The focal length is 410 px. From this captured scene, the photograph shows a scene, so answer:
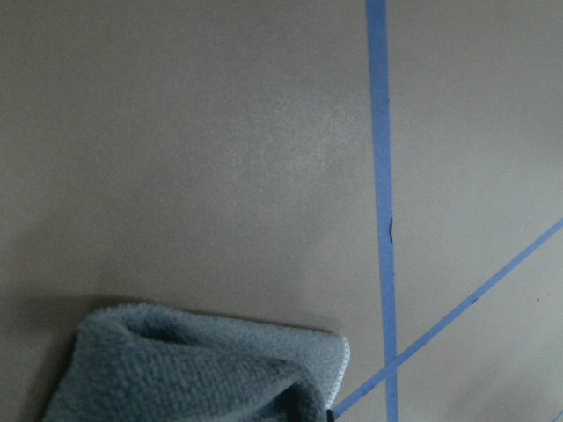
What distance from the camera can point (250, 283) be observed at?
0.159 metres

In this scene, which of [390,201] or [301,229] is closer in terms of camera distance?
[301,229]

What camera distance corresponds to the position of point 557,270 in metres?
0.362

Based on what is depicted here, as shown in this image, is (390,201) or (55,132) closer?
(55,132)

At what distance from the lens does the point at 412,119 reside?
182mm

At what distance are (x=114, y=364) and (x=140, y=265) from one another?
0.098ft

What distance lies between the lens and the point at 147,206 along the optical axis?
0.124 metres

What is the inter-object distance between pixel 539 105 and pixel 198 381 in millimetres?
247

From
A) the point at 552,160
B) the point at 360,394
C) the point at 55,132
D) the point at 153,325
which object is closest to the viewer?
the point at 55,132

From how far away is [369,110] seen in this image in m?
0.165

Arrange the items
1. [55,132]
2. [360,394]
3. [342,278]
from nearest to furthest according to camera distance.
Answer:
[55,132] → [342,278] → [360,394]

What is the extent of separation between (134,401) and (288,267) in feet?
0.247

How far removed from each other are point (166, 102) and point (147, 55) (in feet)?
0.044

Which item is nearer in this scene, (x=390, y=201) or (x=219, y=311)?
(x=219, y=311)

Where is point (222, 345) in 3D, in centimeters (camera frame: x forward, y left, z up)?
(15.1, 2.2, -4.9)

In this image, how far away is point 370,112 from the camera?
166 millimetres

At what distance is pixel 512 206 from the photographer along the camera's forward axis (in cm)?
26.8

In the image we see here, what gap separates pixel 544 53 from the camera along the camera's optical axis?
0.228 metres

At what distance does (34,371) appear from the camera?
0.398 feet

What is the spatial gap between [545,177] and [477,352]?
0.142 meters

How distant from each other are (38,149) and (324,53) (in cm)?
9.5

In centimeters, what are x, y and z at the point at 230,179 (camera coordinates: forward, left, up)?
(13.8, 1.7, 1.1)

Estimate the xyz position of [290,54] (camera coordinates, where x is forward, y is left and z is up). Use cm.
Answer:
(13.6, -0.3, 5.3)
